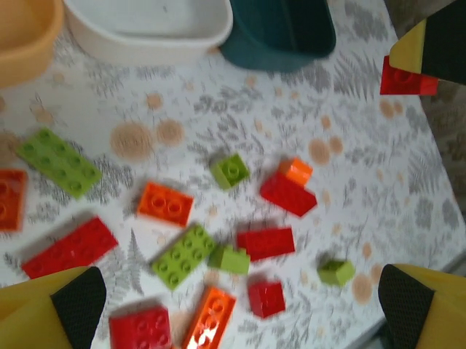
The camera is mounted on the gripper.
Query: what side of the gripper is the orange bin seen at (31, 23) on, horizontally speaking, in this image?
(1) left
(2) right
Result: (1) left
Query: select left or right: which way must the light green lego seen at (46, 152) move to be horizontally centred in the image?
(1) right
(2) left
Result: (1) right
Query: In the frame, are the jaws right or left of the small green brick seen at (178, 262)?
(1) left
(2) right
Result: (2) right
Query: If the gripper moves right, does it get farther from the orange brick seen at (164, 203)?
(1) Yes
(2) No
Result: (1) Yes
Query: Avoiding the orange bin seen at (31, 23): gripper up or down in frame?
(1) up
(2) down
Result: (2) down
